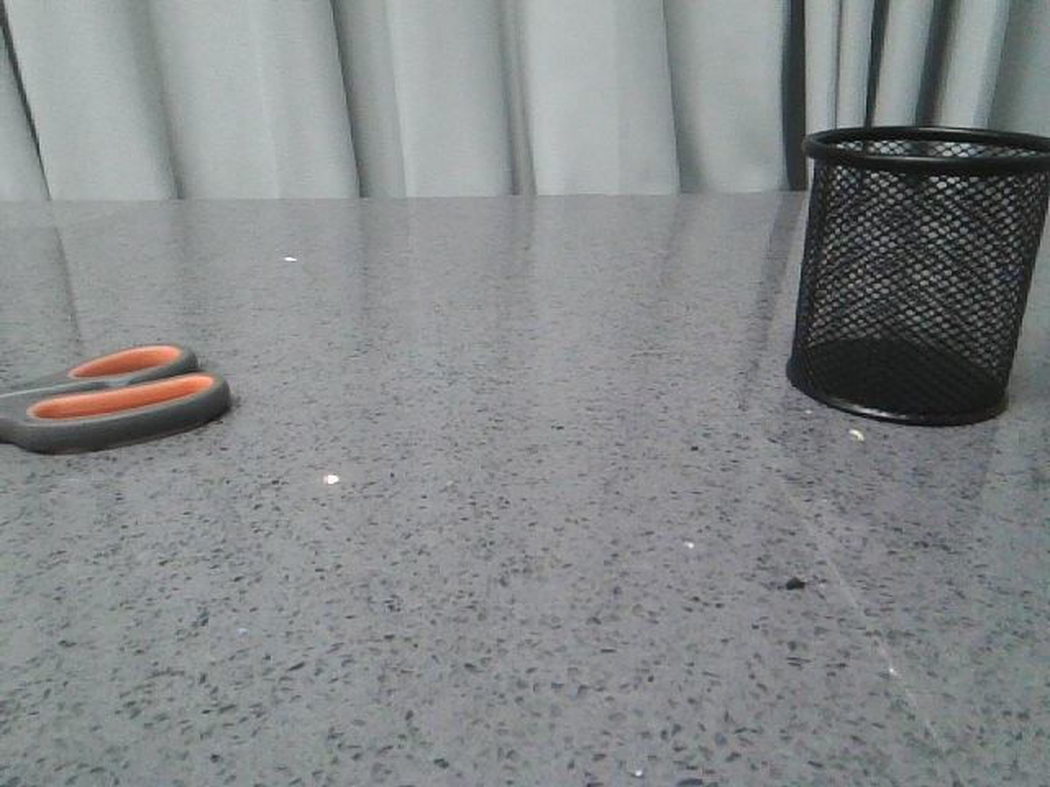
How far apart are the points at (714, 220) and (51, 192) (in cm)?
59.0
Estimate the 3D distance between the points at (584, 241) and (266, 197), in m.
0.29
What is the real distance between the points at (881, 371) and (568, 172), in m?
0.46
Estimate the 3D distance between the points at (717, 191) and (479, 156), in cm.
22.3
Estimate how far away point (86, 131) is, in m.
0.68
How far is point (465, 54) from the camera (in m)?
0.66
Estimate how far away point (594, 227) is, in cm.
72.0
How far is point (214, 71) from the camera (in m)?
0.71
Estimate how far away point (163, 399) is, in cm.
31.4
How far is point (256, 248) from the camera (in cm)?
76.4
